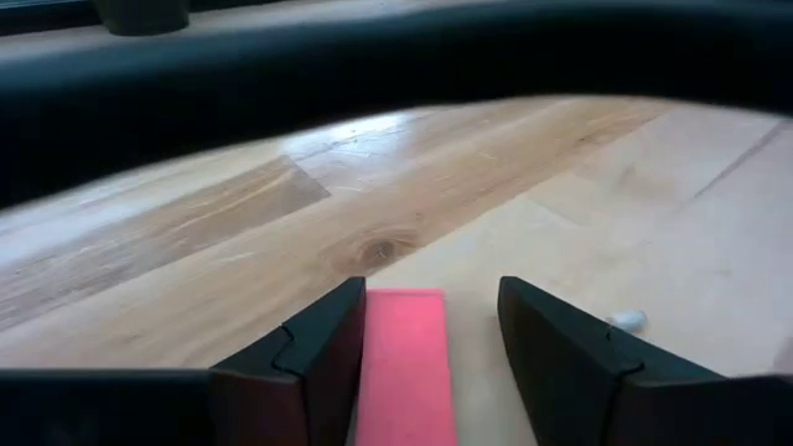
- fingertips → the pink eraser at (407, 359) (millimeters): 26
